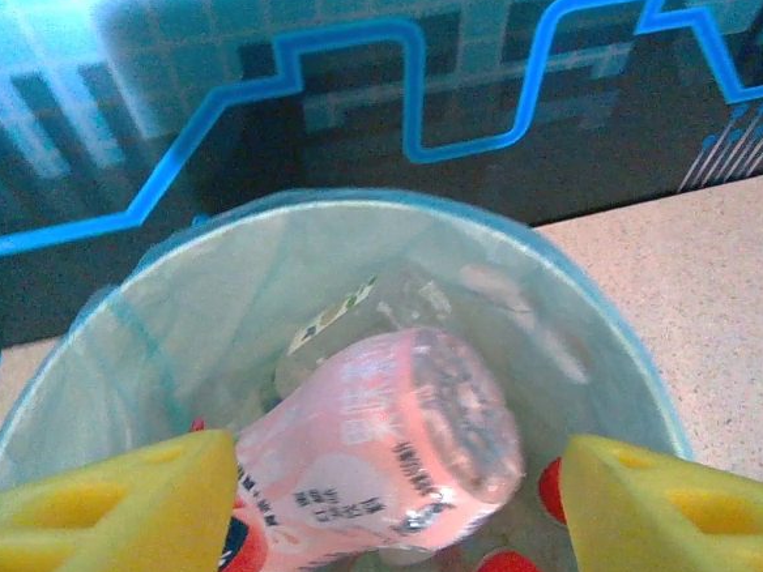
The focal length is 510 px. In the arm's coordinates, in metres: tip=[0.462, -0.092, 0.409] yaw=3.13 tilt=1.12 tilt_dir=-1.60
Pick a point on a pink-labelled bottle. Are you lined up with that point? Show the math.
Pink-labelled bottle: pixel (389, 444)
Where the gripper would land if lowered vertically: (391, 519)
Offset right in the picture ≈ 0.000 m
Offset up in the picture ≈ 0.016 m
Picture right, in the arm's axes = (cos(yaw), sin(yaw)) = (cos(3.13), sin(3.13)) = (-1.000, 0.012)
Picture up, in the arm's axes = (-sin(yaw), cos(yaw)) = (-0.012, -1.000)
Move = offset right * picture right + offset up * picture up = 0.000 * (-1.000, 0.012) + 0.016 * (-0.012, -1.000) = (0.000, -0.016) m
Goal = tip + move = (0.462, -0.092) + (0.000, -0.016) = (0.462, -0.108) m
Distance to move = sqrt(0.000^2 + (-0.016)^2) = 0.016 m
Lined up (within 0.02 m)? 0.016 < 0.02, so yes
